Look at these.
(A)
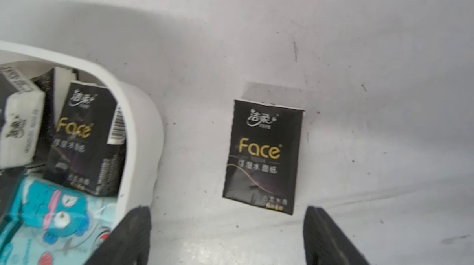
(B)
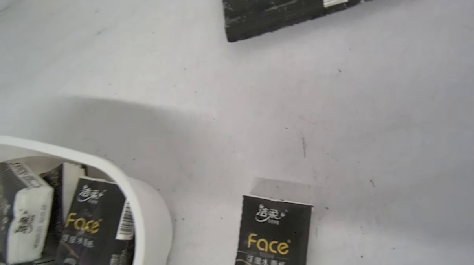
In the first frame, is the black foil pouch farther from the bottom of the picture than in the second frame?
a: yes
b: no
a
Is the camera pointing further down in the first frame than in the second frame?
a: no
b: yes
b
